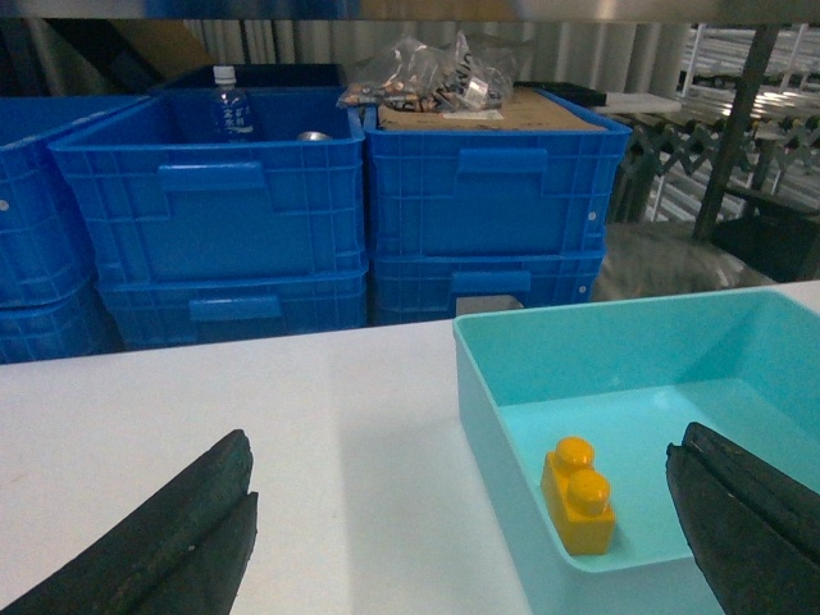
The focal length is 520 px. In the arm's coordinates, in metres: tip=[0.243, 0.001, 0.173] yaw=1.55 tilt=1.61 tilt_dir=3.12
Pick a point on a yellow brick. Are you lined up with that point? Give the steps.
Yellow brick: at (579, 497)
Going straight down, the gripper lands: below the picture
Error right in the picture ≈ 0.093 m
Error up in the picture ≈ 0.157 m
Picture right, in the arm's axes = (cos(yaw), sin(yaw)) = (cos(1.55), sin(1.55)) = (0.021, 1.000)
Picture up, in the arm's axes = (-sin(yaw), cos(yaw)) = (-1.000, 0.021)
Move = error right × picture right + error up × picture up = 0.093 × (0.021, 1.000) + 0.157 × (-1.000, 0.021) = (-0.155, 0.096) m
New position = tip + move = (0.243, 0.001) + (-0.155, 0.096) = (0.088, 0.097) m
Distance to move = √((-0.155)² + 0.096²) = 0.182 m
Lined up (within 0.02 m)? 0.182 ≥ 0.02, so no
